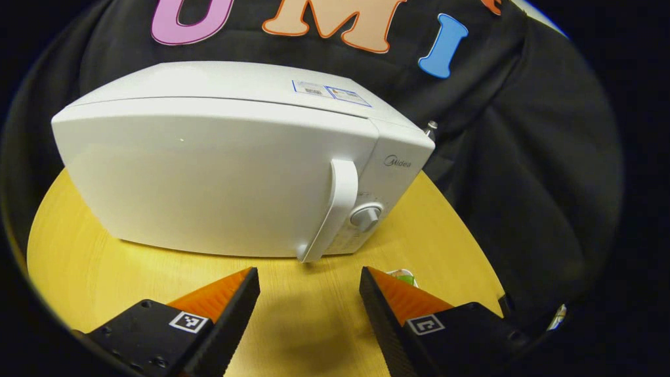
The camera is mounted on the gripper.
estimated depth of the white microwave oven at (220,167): 149 millimeters.
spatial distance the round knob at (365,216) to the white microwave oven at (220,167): 163 millimeters.
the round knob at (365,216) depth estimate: 236 millimeters.
